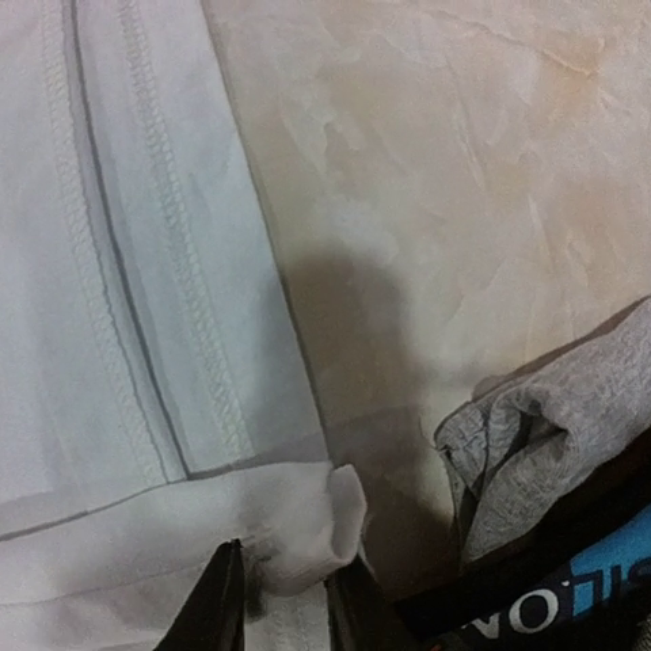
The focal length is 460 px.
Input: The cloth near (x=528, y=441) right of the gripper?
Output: Yes.
